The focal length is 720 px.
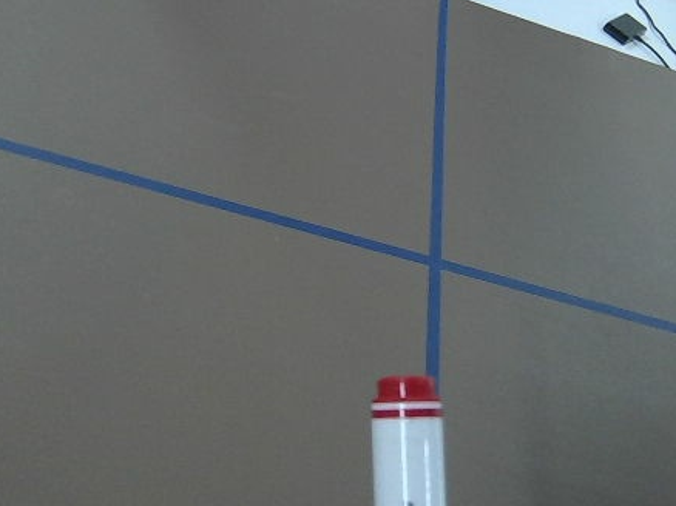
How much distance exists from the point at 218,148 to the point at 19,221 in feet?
0.522

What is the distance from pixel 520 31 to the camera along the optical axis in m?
0.805

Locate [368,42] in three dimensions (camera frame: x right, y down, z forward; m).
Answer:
(0.030, -0.212, 0.713)

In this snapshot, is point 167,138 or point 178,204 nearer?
point 178,204

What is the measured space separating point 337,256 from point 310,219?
38 mm

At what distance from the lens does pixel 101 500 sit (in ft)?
1.304

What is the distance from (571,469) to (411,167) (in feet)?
0.906

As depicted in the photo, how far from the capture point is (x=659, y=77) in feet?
2.717

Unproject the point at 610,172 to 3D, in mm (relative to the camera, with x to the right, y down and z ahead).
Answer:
(268, -80, 694)

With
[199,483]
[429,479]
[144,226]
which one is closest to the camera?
[429,479]

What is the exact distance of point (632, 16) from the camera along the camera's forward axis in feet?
3.769

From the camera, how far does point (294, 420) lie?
45.4cm

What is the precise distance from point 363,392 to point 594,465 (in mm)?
169

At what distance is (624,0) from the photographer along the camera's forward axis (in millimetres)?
1173

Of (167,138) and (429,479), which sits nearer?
(429,479)

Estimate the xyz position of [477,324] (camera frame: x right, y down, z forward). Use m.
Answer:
(0.105, 0.054, 0.538)

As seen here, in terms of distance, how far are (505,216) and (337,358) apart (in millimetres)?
219

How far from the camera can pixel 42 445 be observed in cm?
40.7

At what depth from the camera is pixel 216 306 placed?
489mm

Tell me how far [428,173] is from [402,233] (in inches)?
3.09

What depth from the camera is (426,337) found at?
51.9 cm

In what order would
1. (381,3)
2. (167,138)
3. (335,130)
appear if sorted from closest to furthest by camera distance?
(167,138)
(335,130)
(381,3)

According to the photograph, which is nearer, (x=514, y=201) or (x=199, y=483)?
(x=199, y=483)
